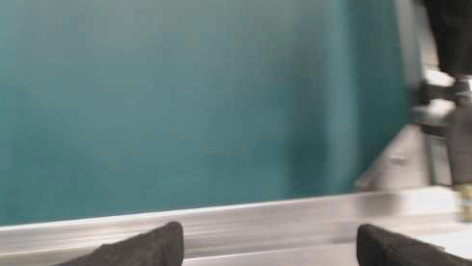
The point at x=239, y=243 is 2.4 centimeters above the tabletop.
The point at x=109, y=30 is 0.0 centimeters above the tabletop.
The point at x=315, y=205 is 2.7 centimeters above the tabletop.
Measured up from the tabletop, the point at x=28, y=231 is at 2.3 centimeters.
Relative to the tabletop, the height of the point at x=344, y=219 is 2.7 centimeters.
